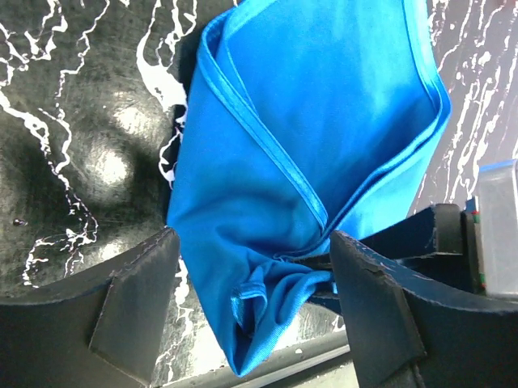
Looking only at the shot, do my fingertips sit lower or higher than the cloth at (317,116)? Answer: lower
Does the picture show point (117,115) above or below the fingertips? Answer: above
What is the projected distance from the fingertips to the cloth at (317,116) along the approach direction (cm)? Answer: roughly 9.6 cm
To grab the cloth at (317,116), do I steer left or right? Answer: right
